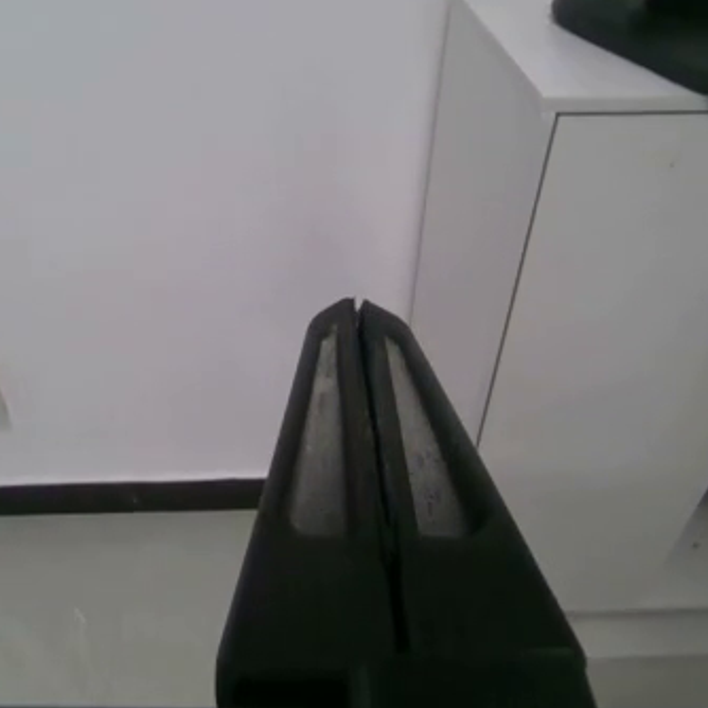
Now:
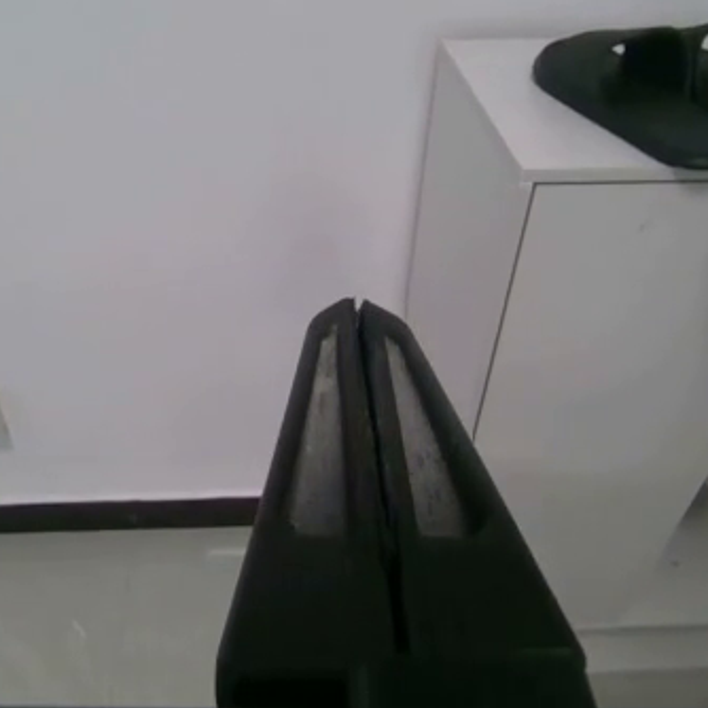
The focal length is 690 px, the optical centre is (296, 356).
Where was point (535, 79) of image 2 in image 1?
[555, 18]
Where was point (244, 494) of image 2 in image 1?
[249, 476]
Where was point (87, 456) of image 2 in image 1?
[87, 435]
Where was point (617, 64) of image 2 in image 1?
[642, 0]
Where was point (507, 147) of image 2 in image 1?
[527, 78]
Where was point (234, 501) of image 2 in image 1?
[238, 482]
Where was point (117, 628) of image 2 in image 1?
[118, 613]
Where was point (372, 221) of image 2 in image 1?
[380, 184]
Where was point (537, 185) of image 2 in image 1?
[560, 116]
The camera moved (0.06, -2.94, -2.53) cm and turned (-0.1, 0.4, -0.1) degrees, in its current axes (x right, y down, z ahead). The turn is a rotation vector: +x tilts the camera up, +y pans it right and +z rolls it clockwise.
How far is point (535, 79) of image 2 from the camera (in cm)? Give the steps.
Match in image 1: (555, 18)
Lens distortion: small
Without the rotation = (555, 18) rotated by (0.1, -0.4, 0.1) degrees = (550, 18)
Parallax in y = 18 − 79 = -61 px
Pixels from centre = 18 − 356 = -338 px
Depth = (focal length × move down − pixels from centre × move ahead) ÷ parallax = (690 × (-2.94) − (-338) × (-2.53)) ÷ (-61) = (-2028.6 − 855.14) ÷ (-61) = -2883.74 ÷ (-61) = 47.3 cm
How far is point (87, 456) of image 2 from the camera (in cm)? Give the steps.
Match in image 1: (87, 435)
Lens distortion: small
Without the rotation = (87, 435) rotated by (0.1, -0.4, 0.1) degrees = (82, 434)
Parallax in y = 434 − 456 = -22 px
Pixels from centre = 434 − 356 = 78 px
Depth = (focal length × move down − pixels from centre × move ahead) ÷ parallax = (690 × (-2.94) − 78 × (-2.53)) ÷ (-22) = (-2028.6 − (-197.34)) ÷ (-22) = -1831.26 ÷ (-22) = 83.2 cm
